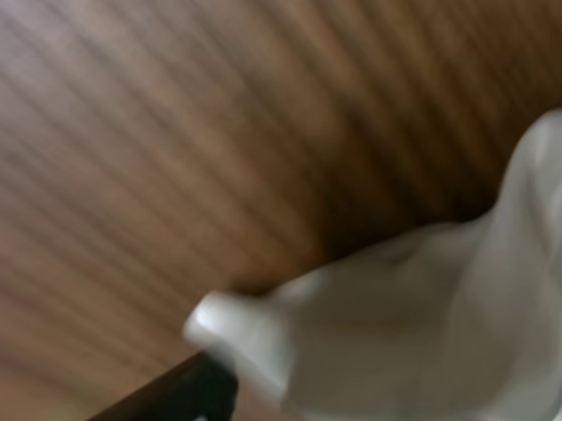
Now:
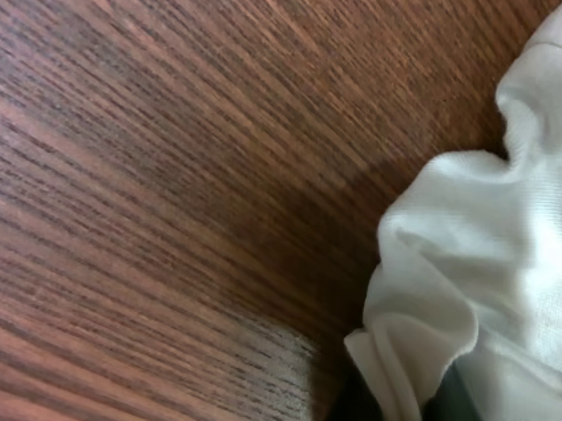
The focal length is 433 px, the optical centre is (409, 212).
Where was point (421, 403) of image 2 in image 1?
on the gripper
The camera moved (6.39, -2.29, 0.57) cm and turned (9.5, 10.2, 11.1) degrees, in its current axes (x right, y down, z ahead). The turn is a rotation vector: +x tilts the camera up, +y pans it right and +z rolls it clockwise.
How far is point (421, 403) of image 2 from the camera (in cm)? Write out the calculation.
Same point in image 1: it moves with the camera, so can't triangulate
Depth ≈ 7.0 cm
